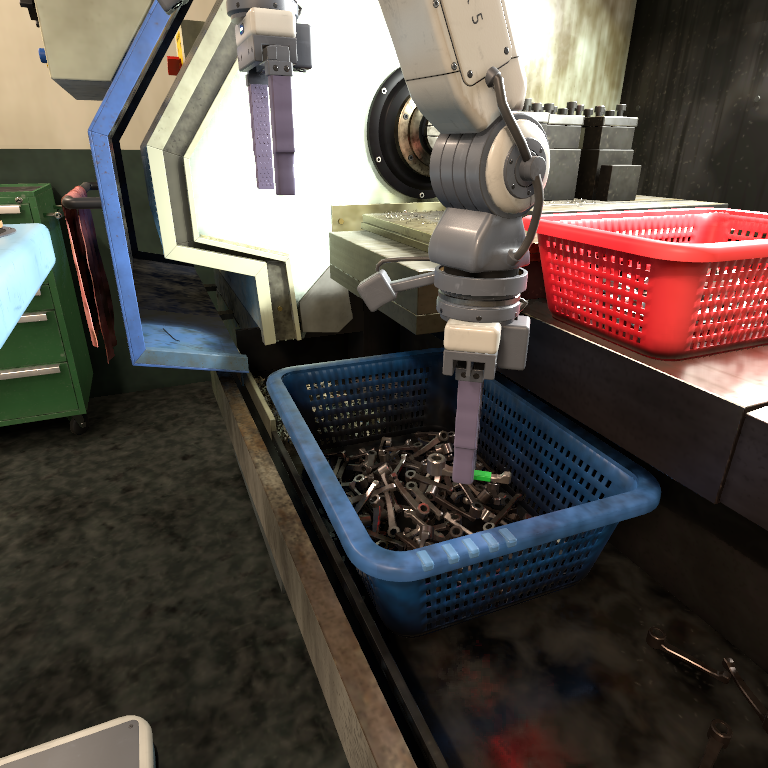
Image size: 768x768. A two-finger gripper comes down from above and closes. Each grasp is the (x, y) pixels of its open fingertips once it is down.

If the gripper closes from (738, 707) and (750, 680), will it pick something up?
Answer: No

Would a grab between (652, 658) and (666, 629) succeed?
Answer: Yes

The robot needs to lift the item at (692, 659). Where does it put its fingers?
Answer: [[643, 630], [732, 691]]

